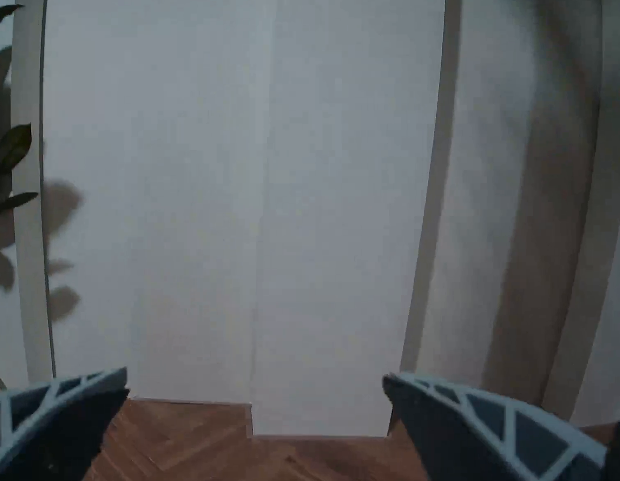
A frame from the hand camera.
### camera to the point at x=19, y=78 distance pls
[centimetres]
108.2

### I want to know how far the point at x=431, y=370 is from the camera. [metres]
1.635

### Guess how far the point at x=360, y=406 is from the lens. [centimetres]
139.5

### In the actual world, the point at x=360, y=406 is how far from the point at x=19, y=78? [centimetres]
156.3

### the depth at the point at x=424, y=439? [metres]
0.094

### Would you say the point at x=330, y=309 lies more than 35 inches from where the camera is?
Yes

